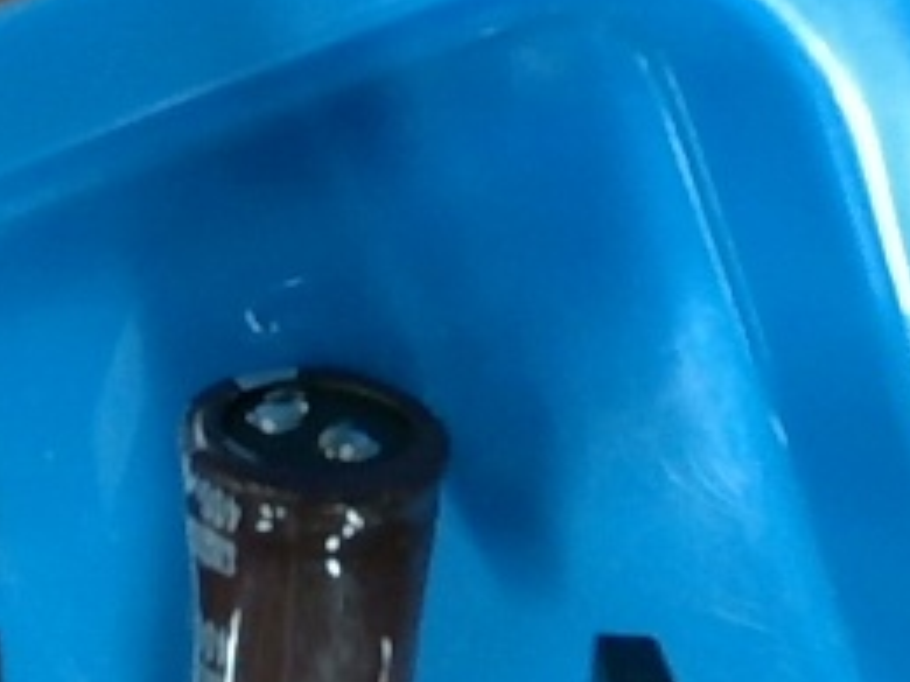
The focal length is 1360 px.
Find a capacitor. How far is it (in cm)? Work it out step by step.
Pixel: (295, 648)
Endpoints: (194, 651), (415, 660)
Size in pixels = √((415 - 194)² + (660 - 651)²) = 221 px
Physical size ≈ 2.4 cm
Distance = focal length · physical size / size in pixels = 1360 · 2.4 / 221 = 14.8 cm
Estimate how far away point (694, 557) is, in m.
0.172
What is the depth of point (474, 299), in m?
0.161
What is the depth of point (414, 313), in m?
0.161
